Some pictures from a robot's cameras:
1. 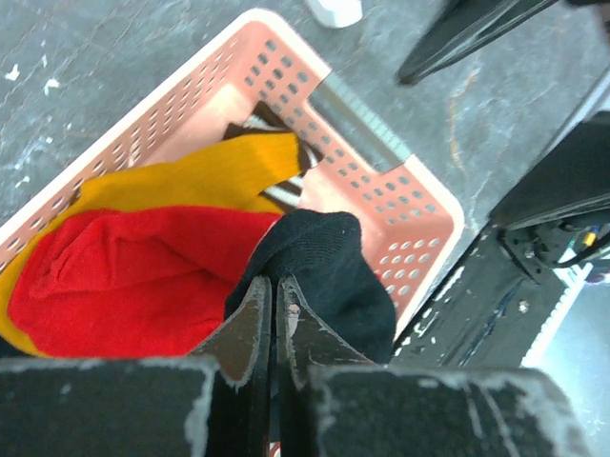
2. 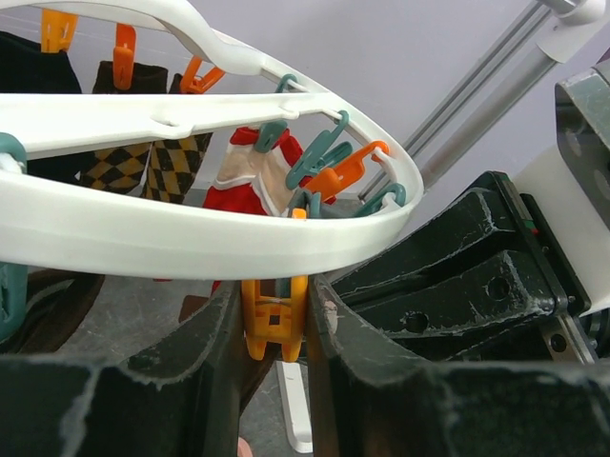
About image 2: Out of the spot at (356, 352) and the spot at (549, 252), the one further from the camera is the spot at (549, 252).
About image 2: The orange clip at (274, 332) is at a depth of 0.138 m.
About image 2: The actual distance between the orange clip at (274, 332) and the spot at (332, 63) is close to 0.615 m.
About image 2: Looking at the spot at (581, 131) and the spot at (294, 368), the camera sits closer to the spot at (581, 131).
